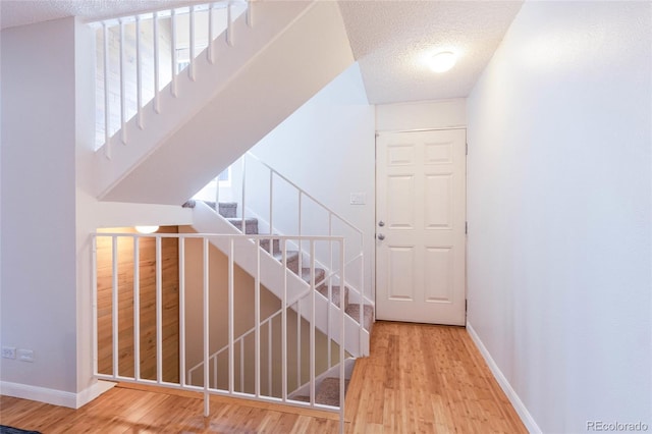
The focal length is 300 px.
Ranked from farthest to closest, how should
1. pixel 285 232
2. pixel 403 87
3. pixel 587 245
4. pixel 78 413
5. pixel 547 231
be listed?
1. pixel 285 232
2. pixel 403 87
3. pixel 78 413
4. pixel 547 231
5. pixel 587 245

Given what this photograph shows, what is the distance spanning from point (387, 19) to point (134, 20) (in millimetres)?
1540

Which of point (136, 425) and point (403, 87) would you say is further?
point (403, 87)

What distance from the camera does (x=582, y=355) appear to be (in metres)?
1.15

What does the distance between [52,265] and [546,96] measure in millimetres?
2873

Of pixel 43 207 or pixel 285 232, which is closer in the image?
pixel 43 207

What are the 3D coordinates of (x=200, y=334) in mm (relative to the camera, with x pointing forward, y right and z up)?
(3252, -1354, -1266)

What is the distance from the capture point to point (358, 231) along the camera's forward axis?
3057 millimetres

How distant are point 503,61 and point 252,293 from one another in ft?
9.64

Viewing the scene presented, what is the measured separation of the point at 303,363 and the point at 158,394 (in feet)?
5.18

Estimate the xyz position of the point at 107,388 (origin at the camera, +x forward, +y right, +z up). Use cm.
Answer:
(196, -142, -111)

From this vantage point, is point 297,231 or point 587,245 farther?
point 297,231

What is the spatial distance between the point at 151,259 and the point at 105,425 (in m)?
1.44

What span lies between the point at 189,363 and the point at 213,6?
3.28m

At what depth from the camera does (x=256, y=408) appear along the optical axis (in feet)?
5.84

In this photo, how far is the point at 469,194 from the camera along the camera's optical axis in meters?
2.99

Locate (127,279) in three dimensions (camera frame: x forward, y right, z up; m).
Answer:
(2.48, -1.63, -0.51)

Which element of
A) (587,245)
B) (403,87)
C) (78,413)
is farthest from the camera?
(403,87)

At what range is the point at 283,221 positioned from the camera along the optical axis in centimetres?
342

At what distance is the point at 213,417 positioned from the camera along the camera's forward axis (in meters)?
1.69

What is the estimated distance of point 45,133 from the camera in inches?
71.9

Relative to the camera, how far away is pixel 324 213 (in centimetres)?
333

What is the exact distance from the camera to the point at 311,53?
181 cm
